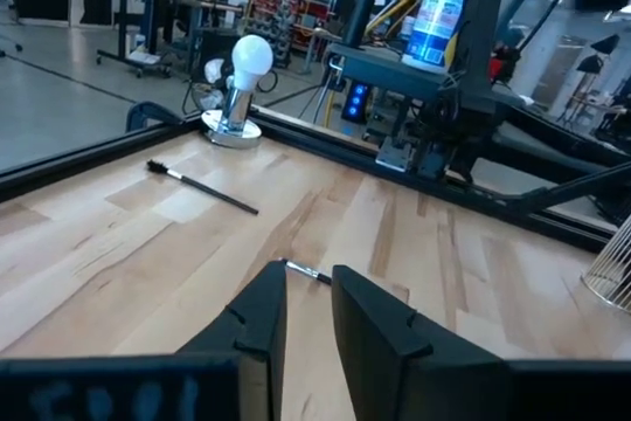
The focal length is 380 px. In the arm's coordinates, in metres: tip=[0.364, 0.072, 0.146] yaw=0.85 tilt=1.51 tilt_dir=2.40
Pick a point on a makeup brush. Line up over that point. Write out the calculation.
Makeup brush: at (157, 167)
Going straight down, the gripper lands: below the picture
Gap right in the picture ≈ -0.133 m
Gap up in the picture ≈ 0.340 m
Picture right, in the arm's axes = (cos(yaw), sin(yaw)) = (cos(0.85), sin(0.85)) = (0.660, 0.751)
Picture up, in the arm's axes = (-sin(yaw), cos(yaw)) = (-0.751, 0.660)
Move = gap right × picture right + gap up × picture up = -0.133 × (0.660, 0.751) + 0.340 × (-0.751, 0.660) = (-0.343, 0.125) m
Target = tip + move = (0.364, 0.072) + (-0.343, 0.125) = (0.021, 0.197) m
Length of the move = √((-0.343)² + 0.125²) = 0.365 m
Already lined up (within 0.02 m)? 0.365 ≥ 0.02, so no
